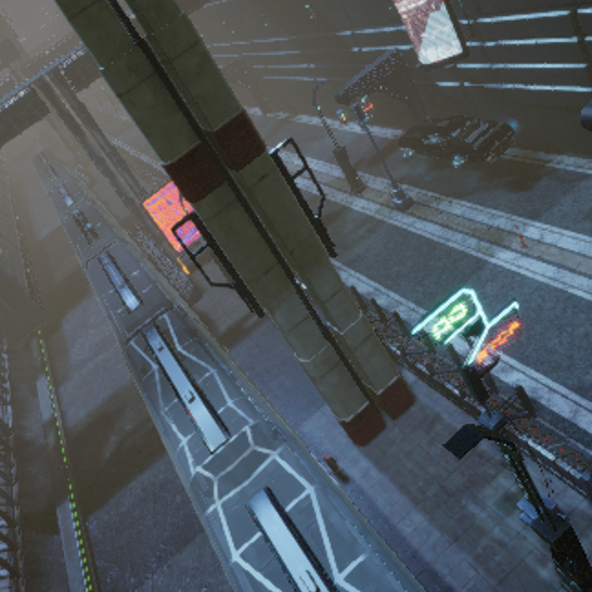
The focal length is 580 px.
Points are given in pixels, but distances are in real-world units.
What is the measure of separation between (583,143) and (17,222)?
4488cm

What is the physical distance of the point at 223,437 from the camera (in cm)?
1323

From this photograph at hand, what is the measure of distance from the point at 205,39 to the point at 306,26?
54.2 feet

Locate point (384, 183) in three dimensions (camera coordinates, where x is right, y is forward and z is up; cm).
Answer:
(404, 2806, 545)

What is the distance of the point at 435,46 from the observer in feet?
79.4

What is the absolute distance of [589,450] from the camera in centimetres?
1523

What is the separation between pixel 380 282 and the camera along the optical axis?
905 inches

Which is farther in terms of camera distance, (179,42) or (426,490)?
(426,490)

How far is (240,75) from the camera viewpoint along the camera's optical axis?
41.0m

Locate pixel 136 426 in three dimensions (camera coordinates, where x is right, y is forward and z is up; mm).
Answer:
(-6954, 25232, -5457)

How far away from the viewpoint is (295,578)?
10768 mm

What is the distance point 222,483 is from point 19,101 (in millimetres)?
23131

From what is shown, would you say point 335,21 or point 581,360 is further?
point 335,21

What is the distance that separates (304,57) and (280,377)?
20904 mm

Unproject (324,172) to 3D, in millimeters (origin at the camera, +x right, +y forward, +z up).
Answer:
(1412, 31903, 6864)

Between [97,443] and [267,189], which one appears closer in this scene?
[267,189]

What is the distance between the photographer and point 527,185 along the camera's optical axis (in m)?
23.2

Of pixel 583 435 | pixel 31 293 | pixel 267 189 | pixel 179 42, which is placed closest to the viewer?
pixel 179 42

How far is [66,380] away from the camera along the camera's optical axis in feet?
101

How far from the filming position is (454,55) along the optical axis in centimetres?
2271

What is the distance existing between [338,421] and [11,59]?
49.5 metres

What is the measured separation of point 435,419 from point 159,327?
328 inches

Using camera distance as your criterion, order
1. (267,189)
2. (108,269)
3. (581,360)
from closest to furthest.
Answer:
(267,189) → (581,360) → (108,269)
